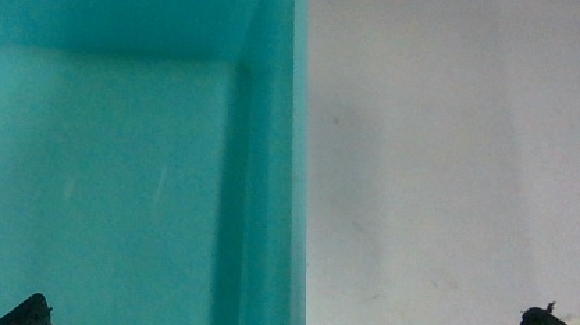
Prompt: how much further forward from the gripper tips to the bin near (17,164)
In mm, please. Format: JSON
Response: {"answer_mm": 148}

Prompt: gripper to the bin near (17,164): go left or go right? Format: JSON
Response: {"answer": "left"}

